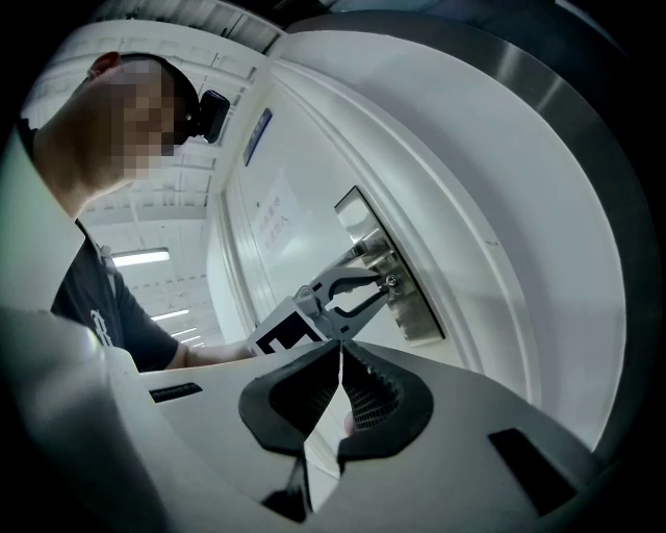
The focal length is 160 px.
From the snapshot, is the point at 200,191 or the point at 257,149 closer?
the point at 257,149

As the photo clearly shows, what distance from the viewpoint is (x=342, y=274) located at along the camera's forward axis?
0.761ft

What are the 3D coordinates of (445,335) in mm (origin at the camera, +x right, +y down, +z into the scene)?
(189, 123, 220)

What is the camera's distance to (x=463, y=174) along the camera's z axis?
0.513 ft

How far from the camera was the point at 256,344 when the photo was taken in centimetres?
13.3

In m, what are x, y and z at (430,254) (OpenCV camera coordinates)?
(0.136, -0.012, 0.202)

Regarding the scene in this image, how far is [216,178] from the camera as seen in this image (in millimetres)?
1020

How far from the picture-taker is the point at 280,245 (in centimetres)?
50.3

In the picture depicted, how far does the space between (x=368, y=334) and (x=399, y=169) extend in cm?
31.7

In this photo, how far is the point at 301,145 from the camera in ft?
1.28

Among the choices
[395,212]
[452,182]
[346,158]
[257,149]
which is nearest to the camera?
[452,182]

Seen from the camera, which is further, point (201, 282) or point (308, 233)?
point (201, 282)

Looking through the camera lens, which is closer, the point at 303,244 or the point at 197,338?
the point at 303,244

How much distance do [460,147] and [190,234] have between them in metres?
2.50

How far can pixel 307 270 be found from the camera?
426 mm

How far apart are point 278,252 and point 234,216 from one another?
533 mm

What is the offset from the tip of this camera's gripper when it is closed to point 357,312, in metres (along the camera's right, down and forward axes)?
(0.040, 0.017, 0.109)

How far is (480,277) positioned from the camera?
0.510 ft

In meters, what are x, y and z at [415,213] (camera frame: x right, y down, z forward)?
(0.116, -0.071, 0.205)

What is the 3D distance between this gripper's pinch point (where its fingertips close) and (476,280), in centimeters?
19.8

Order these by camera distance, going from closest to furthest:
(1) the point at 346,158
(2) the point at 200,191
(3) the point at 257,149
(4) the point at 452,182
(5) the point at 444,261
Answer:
(4) the point at 452,182
(5) the point at 444,261
(1) the point at 346,158
(3) the point at 257,149
(2) the point at 200,191

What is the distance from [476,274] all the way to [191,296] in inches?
143.40

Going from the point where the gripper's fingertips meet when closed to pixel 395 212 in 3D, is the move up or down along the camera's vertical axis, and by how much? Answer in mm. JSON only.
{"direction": "up", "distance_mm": 131}

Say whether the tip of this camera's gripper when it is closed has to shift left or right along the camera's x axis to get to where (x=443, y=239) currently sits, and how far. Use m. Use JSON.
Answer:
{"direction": "right", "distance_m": 0.152}

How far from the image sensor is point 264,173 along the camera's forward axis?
539 millimetres

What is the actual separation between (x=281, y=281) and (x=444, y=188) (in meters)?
0.51

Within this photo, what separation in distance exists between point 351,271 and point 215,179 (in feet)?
4.89
